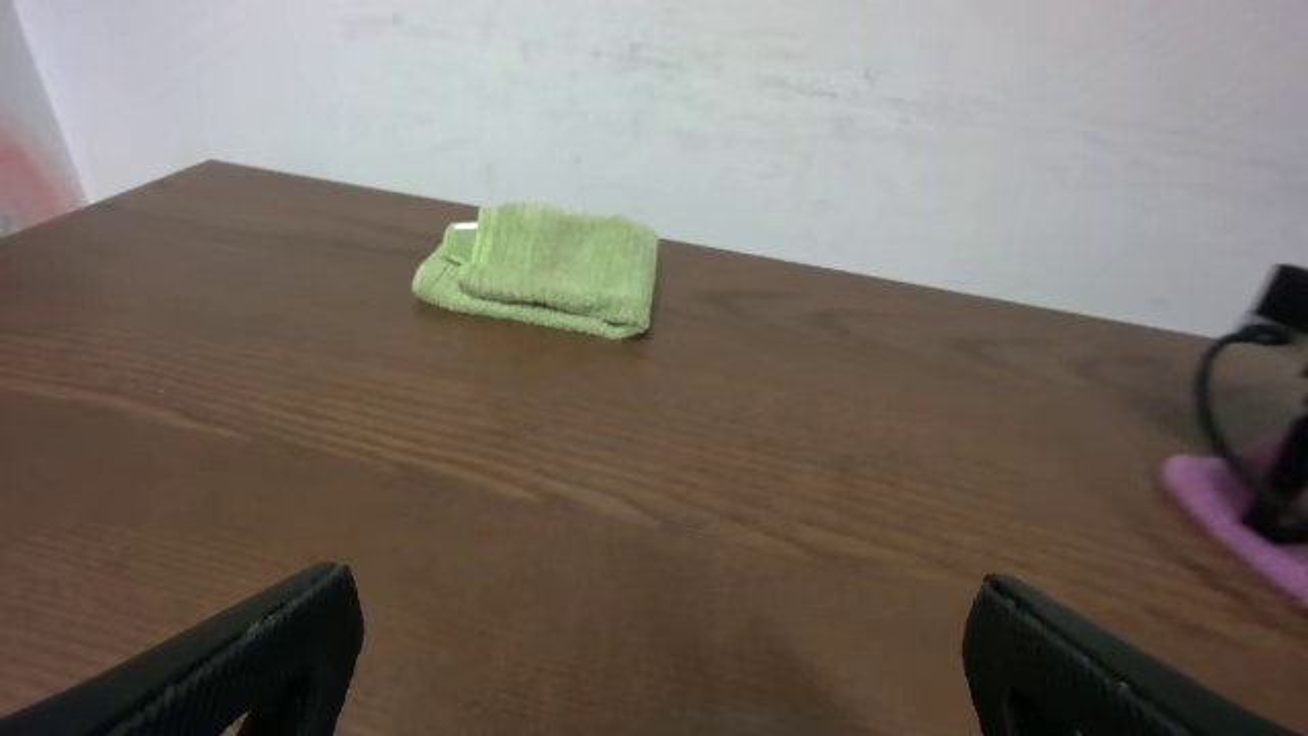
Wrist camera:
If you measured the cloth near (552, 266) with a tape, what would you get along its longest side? Around 6.3in.
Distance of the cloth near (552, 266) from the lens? Around 19.0in.
